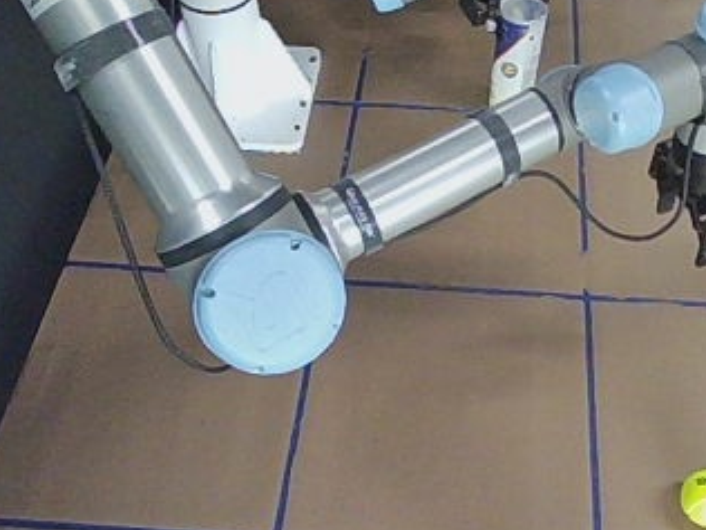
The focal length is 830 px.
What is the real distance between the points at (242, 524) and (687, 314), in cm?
69.3
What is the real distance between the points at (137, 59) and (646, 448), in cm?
79.4
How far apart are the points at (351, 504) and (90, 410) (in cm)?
38.7
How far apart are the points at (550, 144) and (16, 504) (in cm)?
79.8
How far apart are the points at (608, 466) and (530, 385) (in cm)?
15.3
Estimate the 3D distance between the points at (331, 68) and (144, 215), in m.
0.455
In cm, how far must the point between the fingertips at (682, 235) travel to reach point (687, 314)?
23.9
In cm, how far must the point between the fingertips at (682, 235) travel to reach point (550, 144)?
25.9
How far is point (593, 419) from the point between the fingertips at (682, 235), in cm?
27.6
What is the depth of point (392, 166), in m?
0.815
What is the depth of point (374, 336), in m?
1.193
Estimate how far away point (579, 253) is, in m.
1.285
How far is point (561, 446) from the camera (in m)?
1.095
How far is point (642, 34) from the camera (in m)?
1.596
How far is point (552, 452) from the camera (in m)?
1.089
